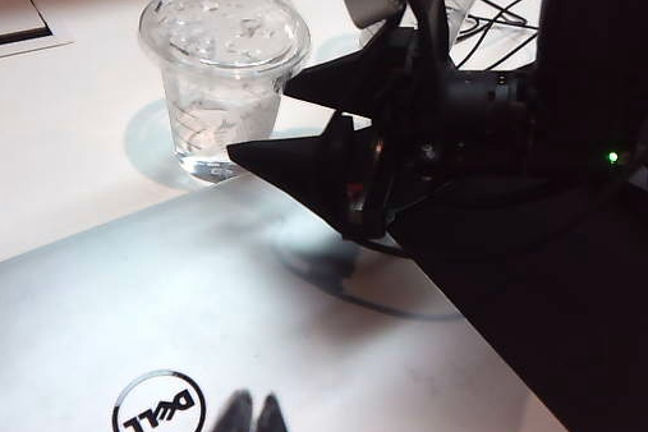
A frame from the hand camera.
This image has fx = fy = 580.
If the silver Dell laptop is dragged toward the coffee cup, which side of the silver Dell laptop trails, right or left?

left

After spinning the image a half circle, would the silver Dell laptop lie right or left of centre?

right

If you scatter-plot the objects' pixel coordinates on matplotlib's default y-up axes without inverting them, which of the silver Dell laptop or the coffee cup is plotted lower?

the coffee cup

